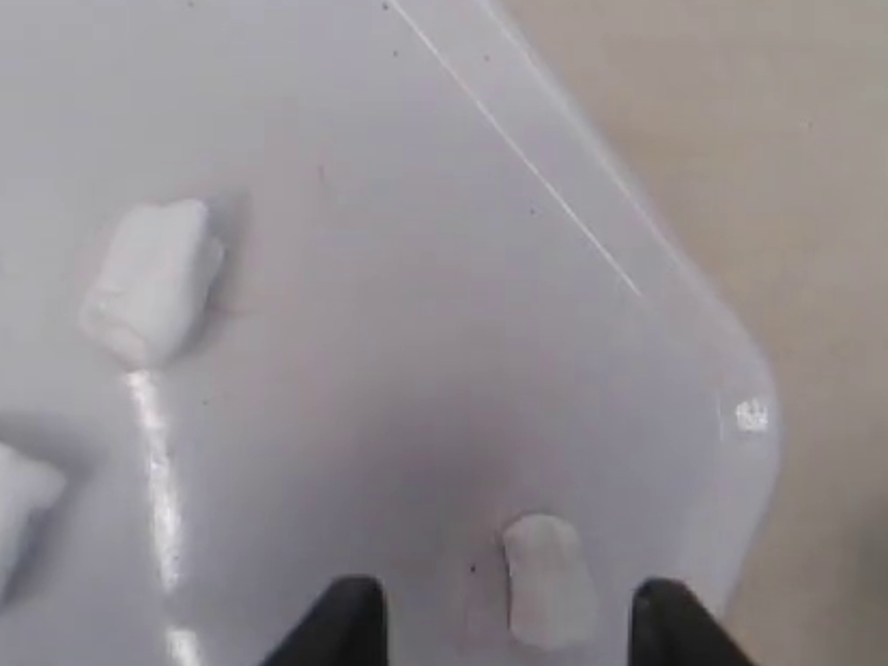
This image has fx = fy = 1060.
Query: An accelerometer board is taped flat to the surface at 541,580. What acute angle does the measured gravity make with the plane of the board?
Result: About 89°.
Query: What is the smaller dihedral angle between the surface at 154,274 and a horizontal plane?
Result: About 16°.
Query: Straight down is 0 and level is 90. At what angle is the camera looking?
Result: About 39°.
